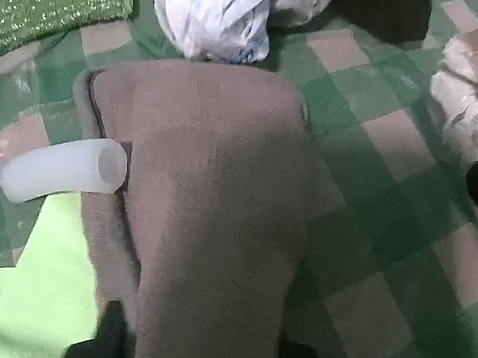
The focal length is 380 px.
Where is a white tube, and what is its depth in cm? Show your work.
Position in the image: (65, 179)
Edges: (61, 144), (65, 192)
Size in pixels = √((65 - 61)² + (192 - 144)²) = 48 px
Physical size ≈ 1.9 cm
Depth = focal length × physical size / size in pixels = 380 × 1.9 / 48 = 15.0 cm
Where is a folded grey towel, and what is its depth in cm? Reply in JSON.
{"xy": [209, 191], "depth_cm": 11.0}
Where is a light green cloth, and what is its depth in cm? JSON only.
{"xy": [40, 291], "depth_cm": 15.5}
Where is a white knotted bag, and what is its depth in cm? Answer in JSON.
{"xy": [209, 4], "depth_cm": 14.9}
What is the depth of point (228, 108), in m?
0.142
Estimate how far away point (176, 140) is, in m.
0.129
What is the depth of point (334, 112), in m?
0.181
